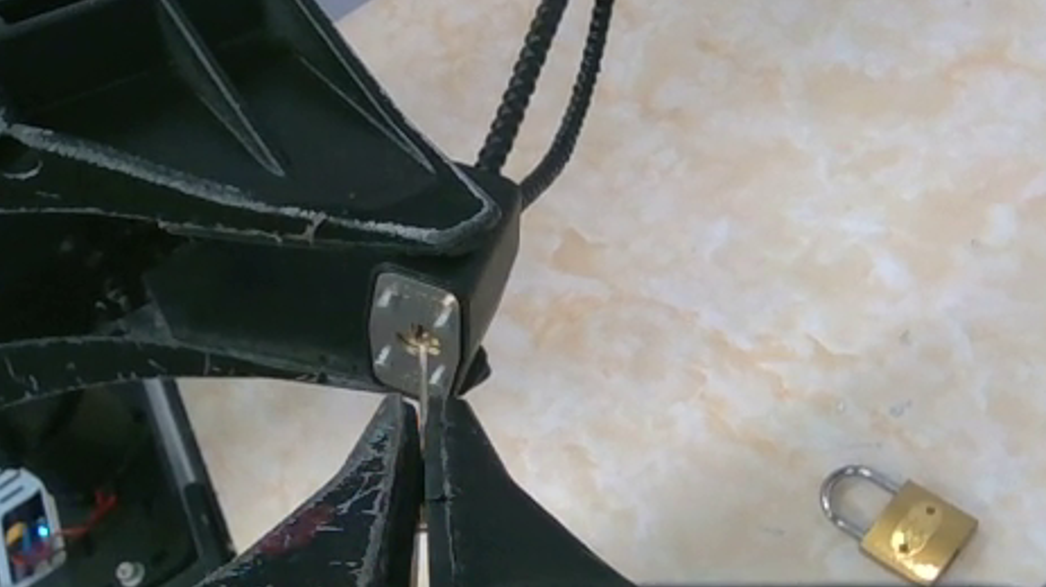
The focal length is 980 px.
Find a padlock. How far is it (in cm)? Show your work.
Pixel: (918, 533)
Endpoints: (827, 479), (954, 558)
Span in pixels = sqrt((954 - 827)**2 + (558 - 479)**2) = 150 px
True span ~ 5.9 cm
Depth = focal length * true span / span in pixels = 980 * 5.9 / 150 = 38.5 cm
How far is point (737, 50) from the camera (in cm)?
60.2
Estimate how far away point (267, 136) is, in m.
0.17
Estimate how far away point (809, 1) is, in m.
0.60
